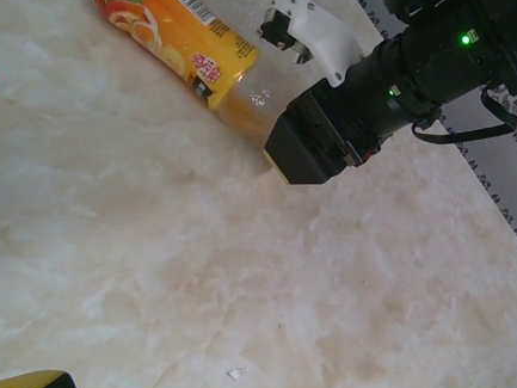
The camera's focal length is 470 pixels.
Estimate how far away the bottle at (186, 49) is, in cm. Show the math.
Physical size ≈ 5.4 cm
Edge pixels: (169, 68), (217, 17)
Size in pixels = √((217 - 169)² + (68 - 17)²) = 70 px
Depth = focal length · physical size / size in pixels = 470 · 5.4 / 70 = 36.3 cm
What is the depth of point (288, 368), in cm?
34.5
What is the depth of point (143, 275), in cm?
31.3
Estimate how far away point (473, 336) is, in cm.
47.9
